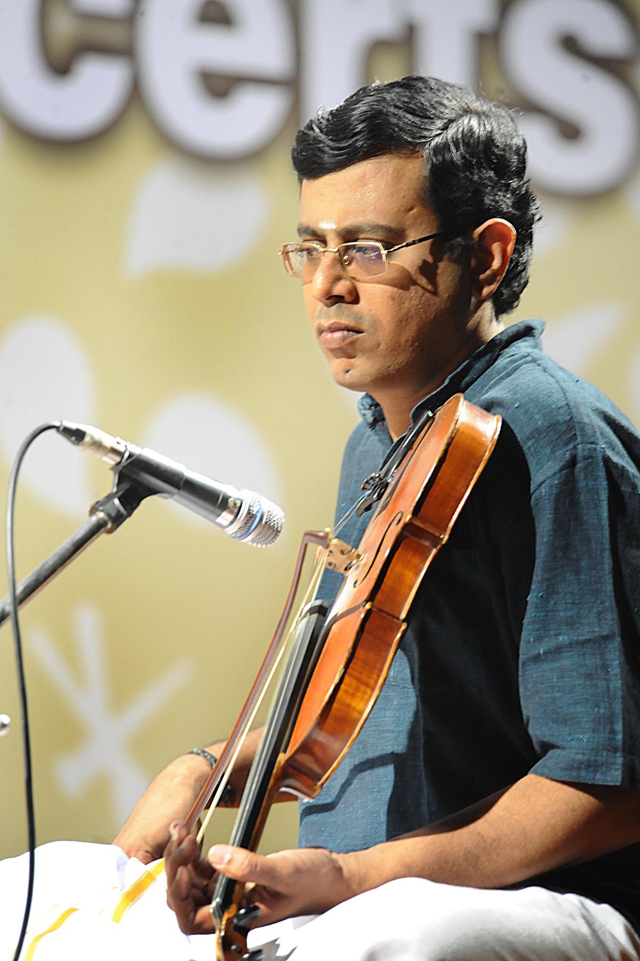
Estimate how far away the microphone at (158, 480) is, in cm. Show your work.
Edge pixels: (58, 432), (283, 525)
Actual span across the view ≈ 21.0 cm
Span in pixels = sqrt((283 - 58)^2 + (525 - 432)^2) = 243 px
Focal length ≈ 6010 px
Distance from the camera = focal length * actual span / span in pixels = 6010 * 21.0 / 243 = 519.4 cm
